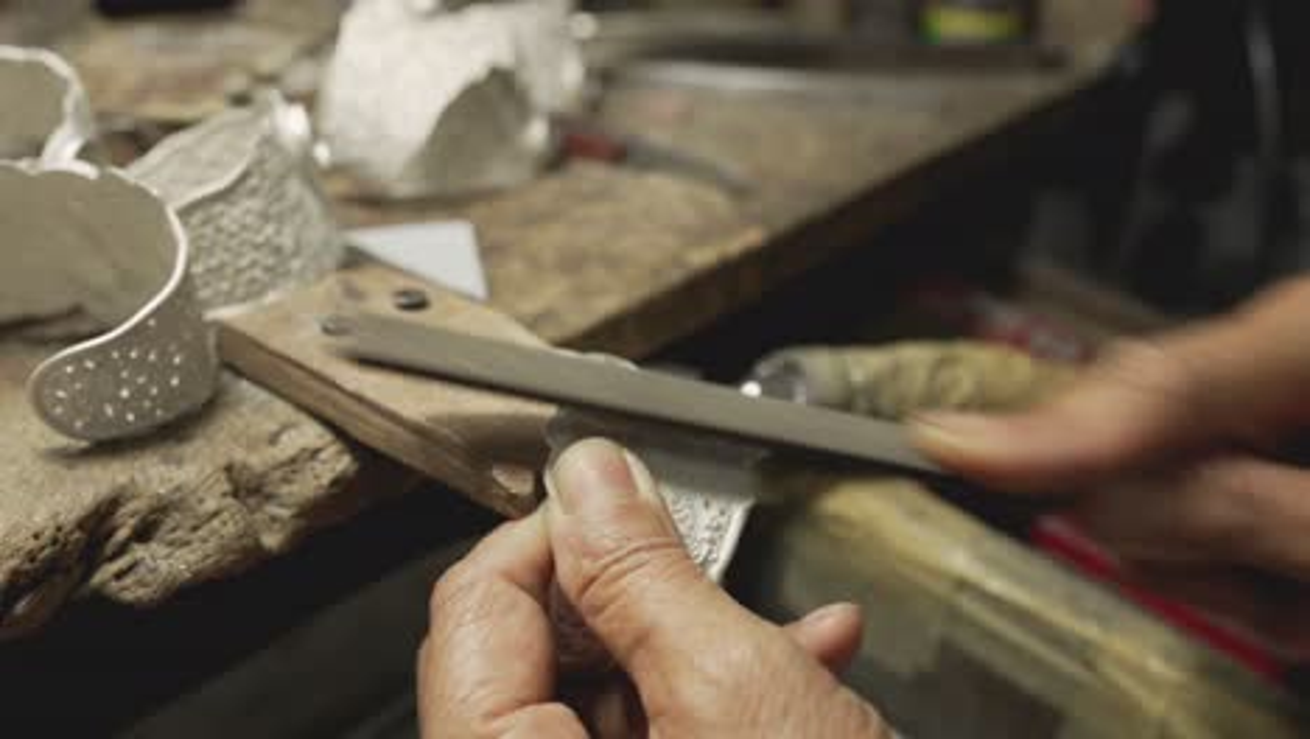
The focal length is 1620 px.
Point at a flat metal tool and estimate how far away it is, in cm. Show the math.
Location: (625, 393)
Endpoints: (334, 331), (939, 471)
Size in pixels = sqrt((939 - 334)^2 + (471 - 331)^2) = 621 px
Physical size ≈ 16.5 cm
Depth = focal length * physical size / size in pixels = 1620 * 16.5 / 621 = 43.0 cm
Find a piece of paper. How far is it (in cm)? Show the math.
Location: (429, 253)
Endpoints: (351, 233), (485, 272)
Size in pixels = sqrt((485 - 351)^2 + (272 - 233)^2) = 140 px
Physical size ≈ 5.0 cm
Depth = focal length * physical size / size in pixels = 1620 * 5.0 / 140 = 57.9 cm
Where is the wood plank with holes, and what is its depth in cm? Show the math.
Location: (396, 398)
Endpoints: (247, 309), (538, 463)
Size in pixels = sqrt((538 - 247)^2 + (463 - 309)^2) = 329 px
Physical size ≈ 9.2 cm
Depth = focal length * physical size / size in pixels = 1620 * 9.2 / 329 = 45.3 cm
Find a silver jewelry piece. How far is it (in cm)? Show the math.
Location: (684, 488)
Endpoints: (564, 667), (706, 435)
Size in pixels = sqrt((706 - 564)^2 + (667 - 435)^2) = 272 px
Physical size ≈ 7.7 cm
Depth = focal length * physical size / size in pixels = 1620 * 7.7 / 272 = 45.9 cm
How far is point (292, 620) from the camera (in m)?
0.554
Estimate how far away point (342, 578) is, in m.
0.561
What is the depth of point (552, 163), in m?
0.671
